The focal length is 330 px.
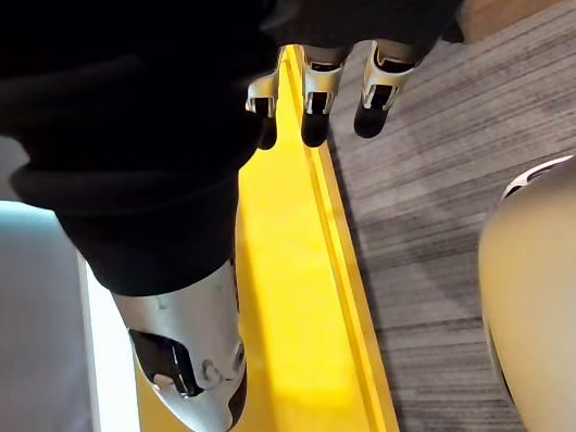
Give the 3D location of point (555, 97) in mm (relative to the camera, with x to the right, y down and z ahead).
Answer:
(389, -174, 504)

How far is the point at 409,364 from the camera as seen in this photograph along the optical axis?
567mm

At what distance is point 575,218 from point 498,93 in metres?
0.52

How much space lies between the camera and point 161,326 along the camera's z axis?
0.07 m

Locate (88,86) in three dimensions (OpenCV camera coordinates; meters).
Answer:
(-0.028, -0.018, 0.044)

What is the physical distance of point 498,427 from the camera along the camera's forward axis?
1.646 feet

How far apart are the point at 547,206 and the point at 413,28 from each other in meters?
0.09

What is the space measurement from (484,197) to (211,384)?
0.56 metres

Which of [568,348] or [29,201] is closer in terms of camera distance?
[29,201]

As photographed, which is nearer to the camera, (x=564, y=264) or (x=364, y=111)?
(x=564, y=264)

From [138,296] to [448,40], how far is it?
663 millimetres

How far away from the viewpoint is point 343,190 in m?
0.65

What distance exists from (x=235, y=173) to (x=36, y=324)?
978mm

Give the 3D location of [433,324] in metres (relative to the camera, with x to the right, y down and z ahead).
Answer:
(0.236, 0.176, 0.555)

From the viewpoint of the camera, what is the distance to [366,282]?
0.61 metres

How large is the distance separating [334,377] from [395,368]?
0.19m

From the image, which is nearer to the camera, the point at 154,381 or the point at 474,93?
the point at 154,381

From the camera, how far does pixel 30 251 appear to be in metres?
0.81

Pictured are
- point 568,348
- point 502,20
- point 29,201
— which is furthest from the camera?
point 502,20

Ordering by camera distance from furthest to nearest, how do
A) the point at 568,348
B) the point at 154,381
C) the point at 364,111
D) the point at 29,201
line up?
the point at 364,111
the point at 568,348
the point at 154,381
the point at 29,201

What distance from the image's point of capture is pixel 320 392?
0.44 metres

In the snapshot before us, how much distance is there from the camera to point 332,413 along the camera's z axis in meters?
0.43

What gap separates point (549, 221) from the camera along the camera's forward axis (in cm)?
12.3
